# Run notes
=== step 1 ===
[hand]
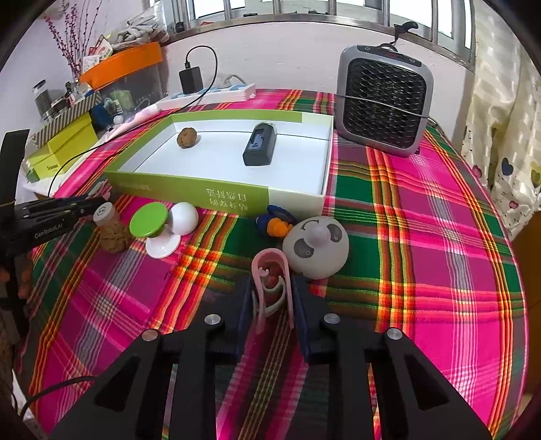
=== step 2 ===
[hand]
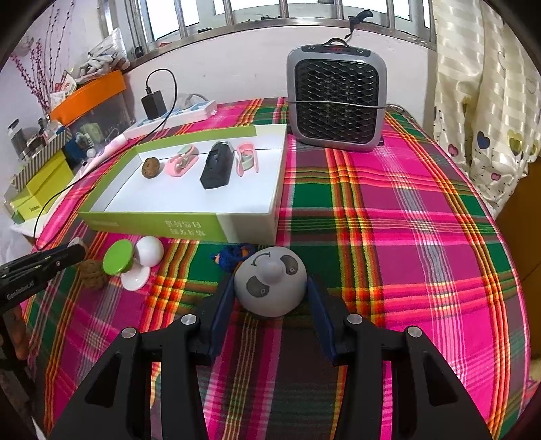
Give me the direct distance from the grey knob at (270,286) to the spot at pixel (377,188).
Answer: 0.154 m
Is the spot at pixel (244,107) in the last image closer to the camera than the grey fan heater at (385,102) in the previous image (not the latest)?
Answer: no
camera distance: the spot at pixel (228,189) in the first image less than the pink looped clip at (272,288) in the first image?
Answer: no
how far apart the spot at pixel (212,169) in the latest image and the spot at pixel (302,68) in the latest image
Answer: 0.148 m
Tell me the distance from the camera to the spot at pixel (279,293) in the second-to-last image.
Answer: 0.114 m
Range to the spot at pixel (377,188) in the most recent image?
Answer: 0.190 m
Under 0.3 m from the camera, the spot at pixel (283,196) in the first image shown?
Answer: yes
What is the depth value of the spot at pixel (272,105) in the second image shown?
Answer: 0.395 m
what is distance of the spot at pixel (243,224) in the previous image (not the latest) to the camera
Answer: 0.161 m
